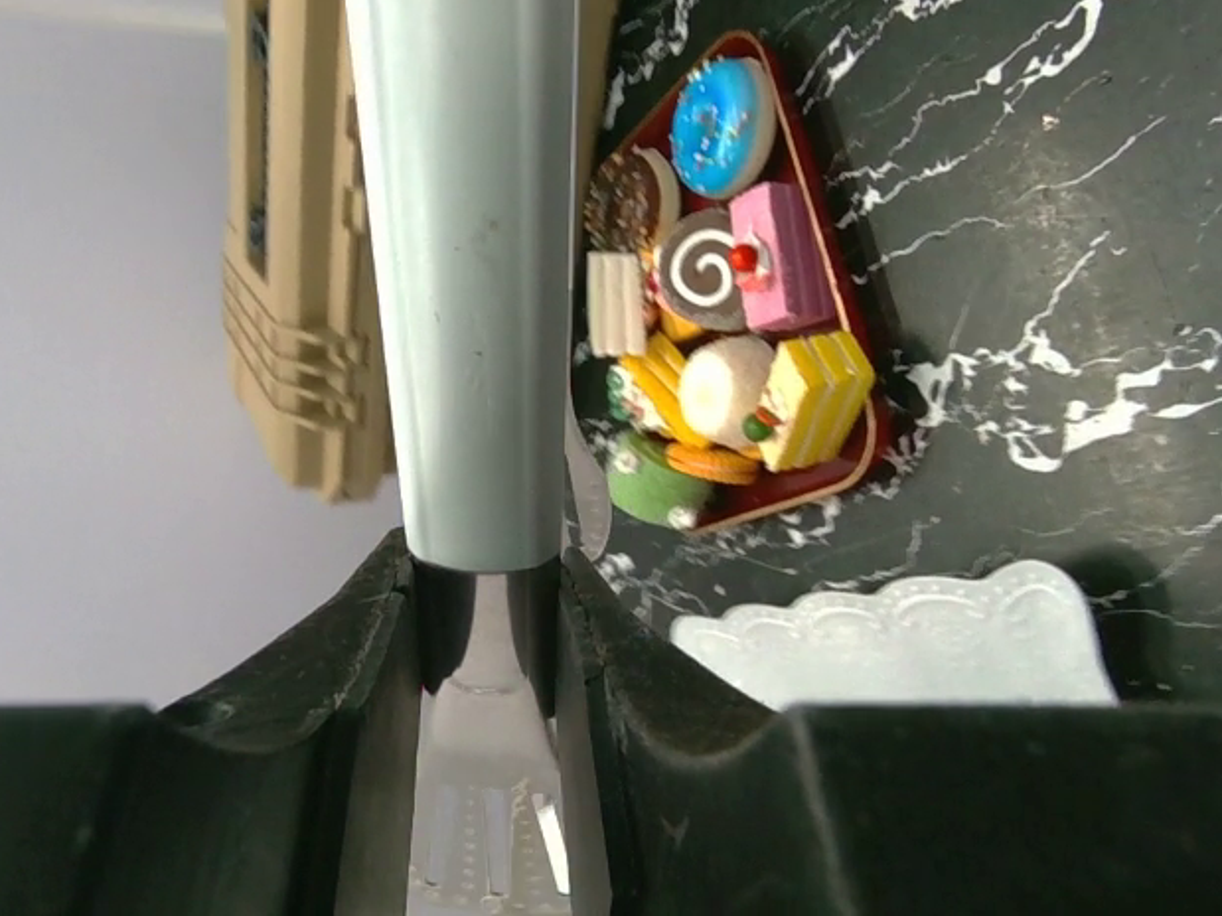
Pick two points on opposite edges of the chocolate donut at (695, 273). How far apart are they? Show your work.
Actual size ≈ 5.9 cm
Edge pixels: (689, 215), (706, 329)
Size in the image = √((706 - 689)² + (329 - 215)²) = 115 px
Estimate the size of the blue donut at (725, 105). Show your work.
Actual size ≈ 6.7 cm
Edge pixels: (722, 60), (722, 198)
Size in the image = 198 - 60 = 138 px
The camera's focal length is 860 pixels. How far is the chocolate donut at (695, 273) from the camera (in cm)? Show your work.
Depth = focal length · actual size / size in the image = 860 · 5.9 / 115 = 44.1 cm
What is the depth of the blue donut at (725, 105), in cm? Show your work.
Depth = focal length · actual size / size in the image = 860 · 6.7 / 138 = 41.8 cm
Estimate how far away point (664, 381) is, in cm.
48.1
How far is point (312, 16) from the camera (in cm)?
45.1
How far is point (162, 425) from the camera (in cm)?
71.2
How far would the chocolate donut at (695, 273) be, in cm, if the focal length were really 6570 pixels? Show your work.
Depth = focal length · actual size / size in the image = 6570 · 5.9 / 115 = 337.1 cm
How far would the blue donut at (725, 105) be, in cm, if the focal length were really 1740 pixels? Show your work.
Depth = focal length · actual size / size in the image = 1740 · 6.7 / 138 = 84.5 cm
